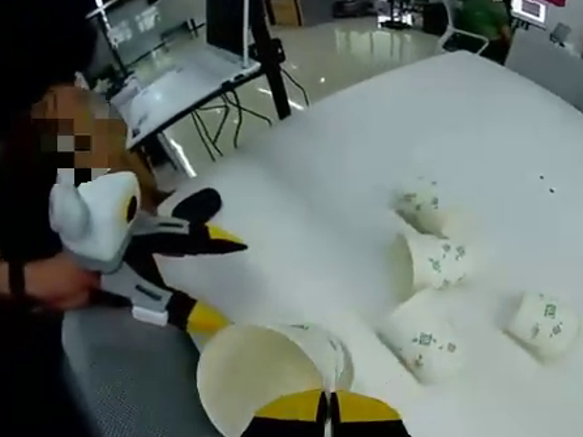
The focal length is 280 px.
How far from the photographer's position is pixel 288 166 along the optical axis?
47.6cm

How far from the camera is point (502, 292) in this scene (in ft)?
0.849

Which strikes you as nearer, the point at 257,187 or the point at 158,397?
the point at 158,397

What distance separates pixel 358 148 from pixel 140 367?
0.474 m

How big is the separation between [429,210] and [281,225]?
0.676ft

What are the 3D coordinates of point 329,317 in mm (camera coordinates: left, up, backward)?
(-43, -114, -299)

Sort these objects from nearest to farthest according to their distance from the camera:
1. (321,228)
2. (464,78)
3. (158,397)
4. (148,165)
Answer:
(158,397)
(321,228)
(464,78)
(148,165)

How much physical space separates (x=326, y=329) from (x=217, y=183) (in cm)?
33.1

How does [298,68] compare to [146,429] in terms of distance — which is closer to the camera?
[146,429]

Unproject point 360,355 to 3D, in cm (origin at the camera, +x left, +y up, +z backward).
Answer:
(-7.3, -14.8, -26.4)

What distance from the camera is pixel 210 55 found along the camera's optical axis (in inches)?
22.32

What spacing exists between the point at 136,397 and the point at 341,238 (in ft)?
1.069

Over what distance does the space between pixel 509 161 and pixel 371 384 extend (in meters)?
0.459

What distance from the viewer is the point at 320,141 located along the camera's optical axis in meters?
0.502

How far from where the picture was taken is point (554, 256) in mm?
261

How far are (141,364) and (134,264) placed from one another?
13.4 cm

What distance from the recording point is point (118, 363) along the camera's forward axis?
9.30 inches

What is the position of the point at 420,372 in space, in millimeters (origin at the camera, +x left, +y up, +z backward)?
(-120, -143, -207)

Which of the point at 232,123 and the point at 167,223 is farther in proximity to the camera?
the point at 232,123

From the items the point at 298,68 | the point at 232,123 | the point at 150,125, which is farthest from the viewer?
the point at 298,68

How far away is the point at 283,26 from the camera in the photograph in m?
4.095

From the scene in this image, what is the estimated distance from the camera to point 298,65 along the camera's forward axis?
2611mm

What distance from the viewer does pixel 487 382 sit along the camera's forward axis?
0.202 metres
